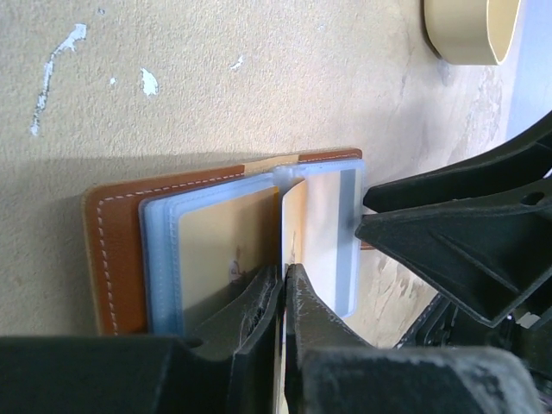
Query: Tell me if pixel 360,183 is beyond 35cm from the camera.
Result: No
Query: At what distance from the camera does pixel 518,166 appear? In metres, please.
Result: Looks like 0.181m.
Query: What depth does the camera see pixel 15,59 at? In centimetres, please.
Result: I'd estimate 8.8cm.
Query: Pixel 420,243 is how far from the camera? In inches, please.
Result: It's 7.3in away.
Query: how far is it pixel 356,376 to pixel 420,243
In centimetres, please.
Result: They're about 16.9cm apart.
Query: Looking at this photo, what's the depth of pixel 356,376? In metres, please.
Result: It's about 0.030m away.
